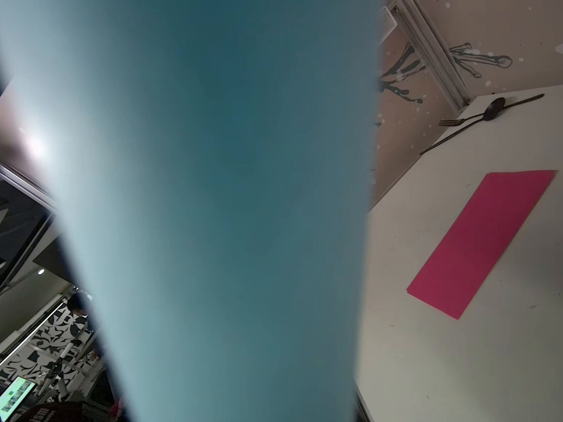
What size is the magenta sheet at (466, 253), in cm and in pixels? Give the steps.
Real size ≈ 29.8 cm
Endpoints: (431, 306), (522, 171)
Size in the image = √((522 - 431)² + (306 - 171)²) = 163 px
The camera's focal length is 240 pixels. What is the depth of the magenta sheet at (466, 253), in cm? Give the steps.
Distance from the camera = focal length · real size / size in the image = 240 · 29.8 / 163 = 43.9 cm
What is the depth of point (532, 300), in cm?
33.9
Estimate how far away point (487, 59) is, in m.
0.625
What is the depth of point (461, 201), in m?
0.524
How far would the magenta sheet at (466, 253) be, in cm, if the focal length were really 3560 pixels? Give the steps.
Distance from the camera = focal length · real size / size in the image = 3560 · 29.8 / 163 = 650.8 cm
